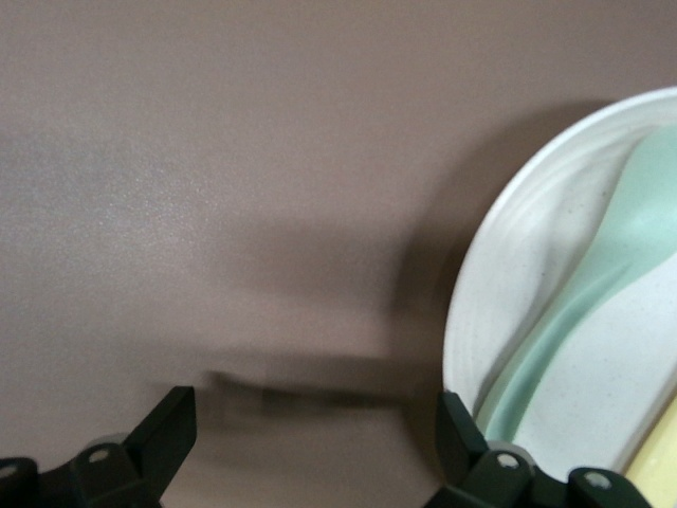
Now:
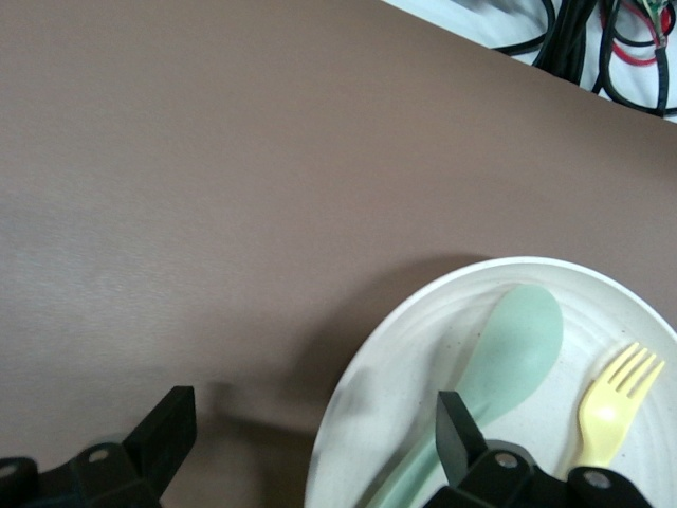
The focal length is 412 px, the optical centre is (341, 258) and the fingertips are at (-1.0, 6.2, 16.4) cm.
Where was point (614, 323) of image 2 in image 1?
out of view
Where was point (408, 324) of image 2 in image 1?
[526, 191]
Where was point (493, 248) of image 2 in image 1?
[618, 84]
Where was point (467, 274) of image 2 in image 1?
[585, 128]
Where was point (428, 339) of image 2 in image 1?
[547, 205]
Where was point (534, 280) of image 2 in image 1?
[675, 121]
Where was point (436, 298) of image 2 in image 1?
[555, 159]
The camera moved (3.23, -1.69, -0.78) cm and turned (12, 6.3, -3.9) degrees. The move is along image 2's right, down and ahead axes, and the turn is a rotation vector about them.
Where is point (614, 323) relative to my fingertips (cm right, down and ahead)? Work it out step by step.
Match in image 1: out of view, so can't triangulate
Depth ≈ 20.7 cm
Right of the camera ≈ 13.9 cm
Down from the camera ≈ 3.3 cm
From the fingertips = (right, down, depth) − fingertips = (13.9, 3.3, 20.7) − (-1.0, 6.2, 16.4) = (14.9, -2.9, 4.3) cm
Would closing now pinch that exact spot? no
